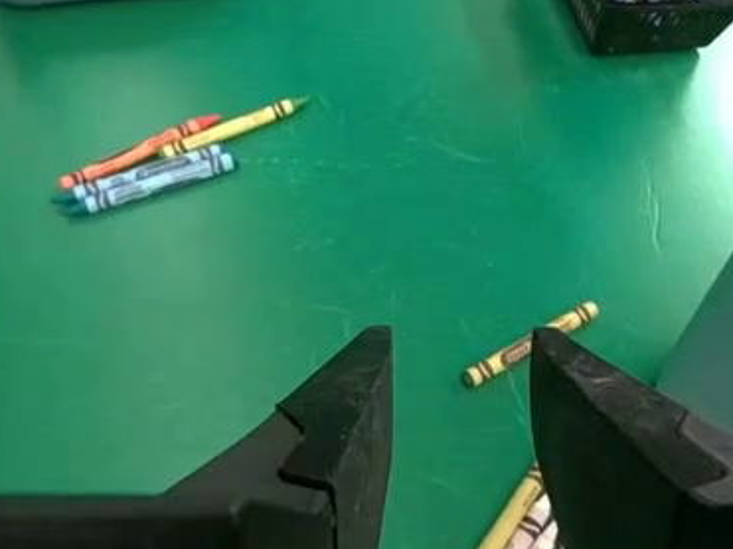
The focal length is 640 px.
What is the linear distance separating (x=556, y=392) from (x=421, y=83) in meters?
0.337

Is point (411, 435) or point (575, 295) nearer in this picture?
point (411, 435)

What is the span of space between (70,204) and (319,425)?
314mm

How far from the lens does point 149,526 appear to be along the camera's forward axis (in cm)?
3.5

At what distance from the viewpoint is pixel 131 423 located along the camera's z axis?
0.951ft

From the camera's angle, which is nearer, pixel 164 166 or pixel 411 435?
pixel 411 435

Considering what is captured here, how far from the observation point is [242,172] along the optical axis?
14.12 inches

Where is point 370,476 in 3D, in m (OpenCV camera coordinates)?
(0.001, 0.024, 0.077)

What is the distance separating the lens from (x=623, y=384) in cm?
8.2

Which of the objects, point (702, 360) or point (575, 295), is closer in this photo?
point (702, 360)

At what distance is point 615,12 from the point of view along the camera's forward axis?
381 millimetres

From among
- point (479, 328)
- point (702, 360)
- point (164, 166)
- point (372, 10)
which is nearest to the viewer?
point (702, 360)

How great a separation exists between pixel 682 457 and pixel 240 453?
0.045 m

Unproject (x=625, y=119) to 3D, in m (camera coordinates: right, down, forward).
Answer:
(0.163, -0.098, 0.391)

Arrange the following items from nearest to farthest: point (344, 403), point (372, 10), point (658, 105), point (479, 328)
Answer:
1. point (344, 403)
2. point (479, 328)
3. point (658, 105)
4. point (372, 10)

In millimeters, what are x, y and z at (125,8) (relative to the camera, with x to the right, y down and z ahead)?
(-155, -172, 420)

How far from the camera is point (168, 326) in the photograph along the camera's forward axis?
31.3 centimetres

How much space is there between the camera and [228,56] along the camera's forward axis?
0.402 metres

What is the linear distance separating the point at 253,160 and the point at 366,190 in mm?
65

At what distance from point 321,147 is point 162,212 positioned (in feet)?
0.307

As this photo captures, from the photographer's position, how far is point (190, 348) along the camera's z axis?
0.308m

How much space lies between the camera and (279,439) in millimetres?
69

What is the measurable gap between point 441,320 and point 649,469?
0.255m
